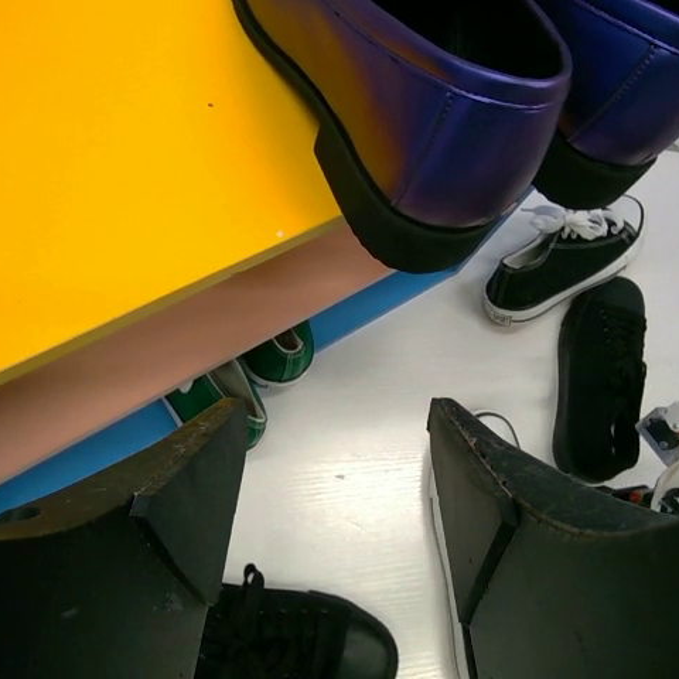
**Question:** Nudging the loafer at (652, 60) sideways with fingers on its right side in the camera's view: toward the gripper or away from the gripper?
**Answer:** toward the gripper

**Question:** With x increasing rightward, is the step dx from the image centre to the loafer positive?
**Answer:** yes

